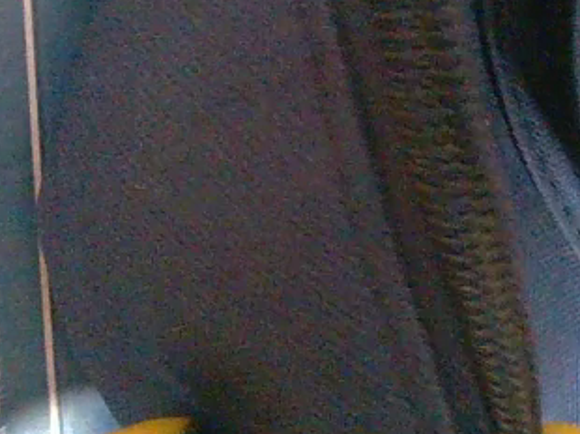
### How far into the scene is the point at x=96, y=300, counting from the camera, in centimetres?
10.0 cm

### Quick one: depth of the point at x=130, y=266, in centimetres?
9.1 cm

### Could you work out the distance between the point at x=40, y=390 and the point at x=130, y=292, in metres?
0.030 m

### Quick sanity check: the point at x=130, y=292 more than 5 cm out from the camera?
yes

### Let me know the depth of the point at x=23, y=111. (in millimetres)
101 mm

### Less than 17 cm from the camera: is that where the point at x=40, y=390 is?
yes

